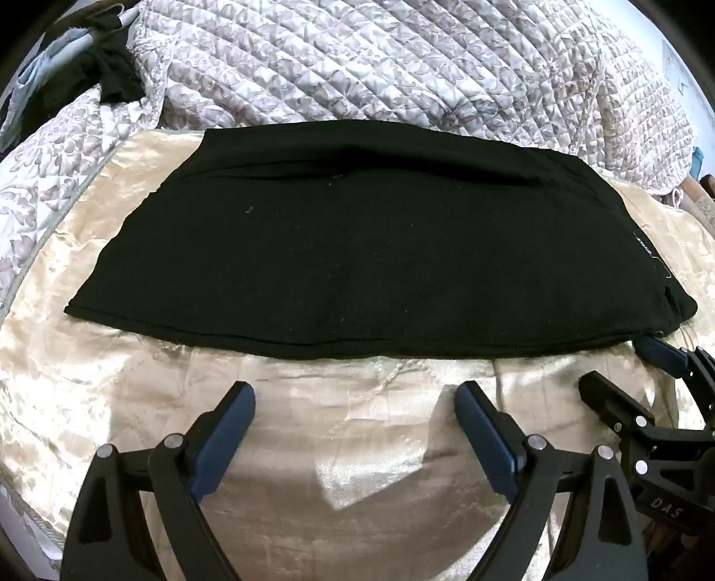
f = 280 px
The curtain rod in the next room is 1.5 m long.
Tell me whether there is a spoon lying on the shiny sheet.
No, there isn't.
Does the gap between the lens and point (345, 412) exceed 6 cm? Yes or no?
Yes.
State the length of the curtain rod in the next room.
1.5 m
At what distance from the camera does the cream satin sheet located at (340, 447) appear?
9.6 cm.
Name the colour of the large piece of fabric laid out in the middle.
Black
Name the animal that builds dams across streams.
The beaver
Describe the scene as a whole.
A dark piece of fabric is spread out on a shiny, pale satin-like surface. Quilted, patterned material is behind it, with more cloth bunched up at the upper left. Gripper fingers with blue pads reach in from the bottom of the view.
